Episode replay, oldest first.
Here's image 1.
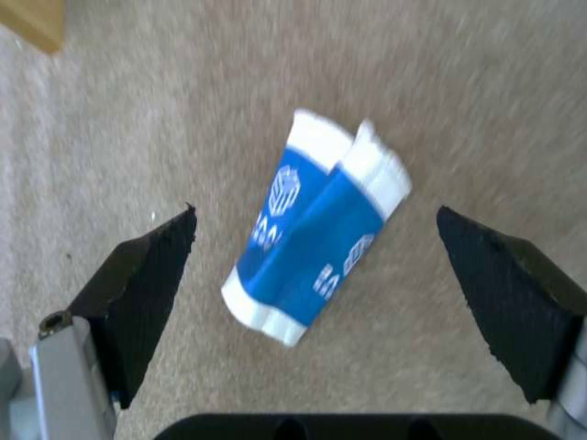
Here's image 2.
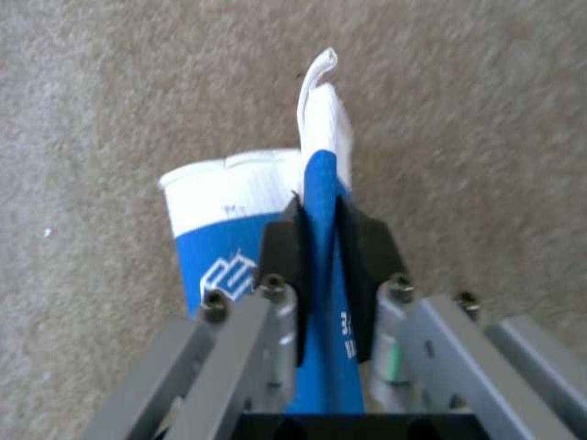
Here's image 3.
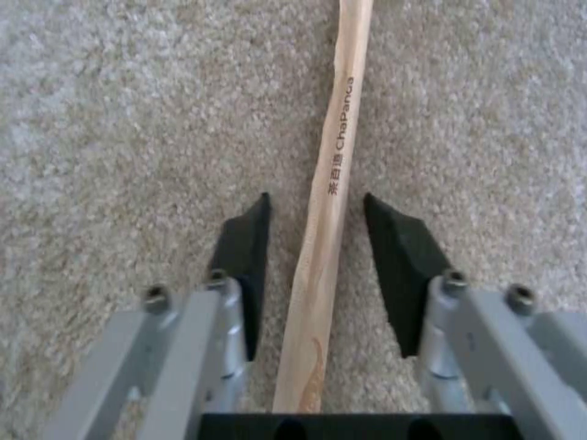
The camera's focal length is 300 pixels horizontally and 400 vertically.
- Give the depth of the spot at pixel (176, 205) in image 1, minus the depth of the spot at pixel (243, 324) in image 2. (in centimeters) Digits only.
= 17.1
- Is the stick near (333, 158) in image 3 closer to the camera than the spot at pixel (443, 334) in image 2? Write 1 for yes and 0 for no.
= 0
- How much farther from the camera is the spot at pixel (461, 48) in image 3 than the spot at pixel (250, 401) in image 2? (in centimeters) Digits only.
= 8.1
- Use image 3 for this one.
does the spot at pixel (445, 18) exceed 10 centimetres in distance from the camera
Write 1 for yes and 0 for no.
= 1
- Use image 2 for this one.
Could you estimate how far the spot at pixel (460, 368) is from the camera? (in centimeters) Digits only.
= 6.0
